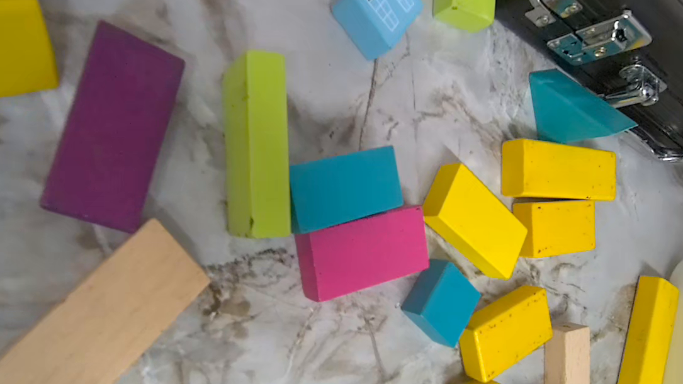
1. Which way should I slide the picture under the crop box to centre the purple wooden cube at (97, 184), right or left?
right
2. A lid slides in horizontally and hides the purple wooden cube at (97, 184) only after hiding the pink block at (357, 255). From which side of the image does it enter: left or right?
right
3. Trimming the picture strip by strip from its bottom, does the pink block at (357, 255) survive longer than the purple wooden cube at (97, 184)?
no
